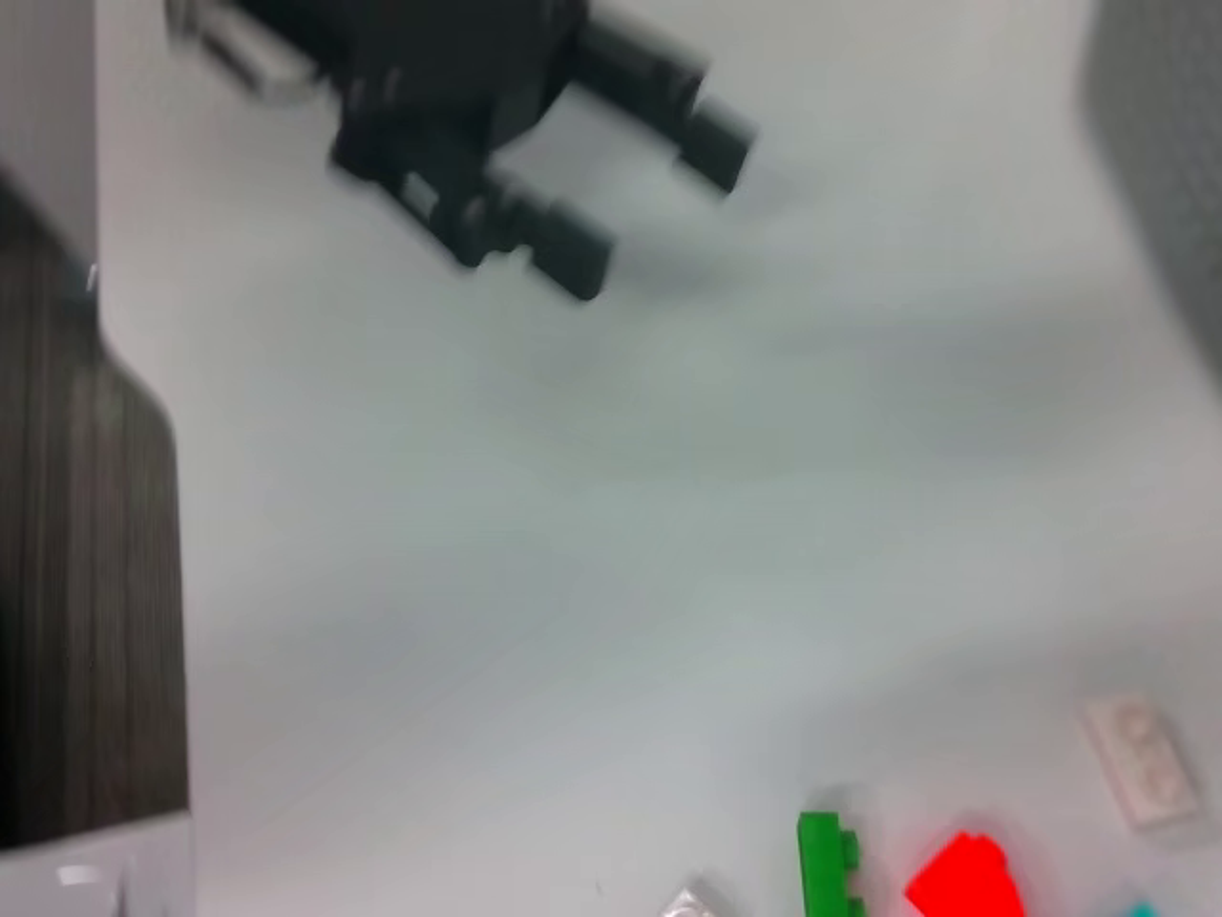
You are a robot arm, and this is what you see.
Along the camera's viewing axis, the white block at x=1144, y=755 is 0.299 m out.
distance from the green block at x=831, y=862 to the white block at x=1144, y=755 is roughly 0.086 m
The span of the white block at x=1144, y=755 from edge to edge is 0.020 m.
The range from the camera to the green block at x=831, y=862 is 0.286 m.
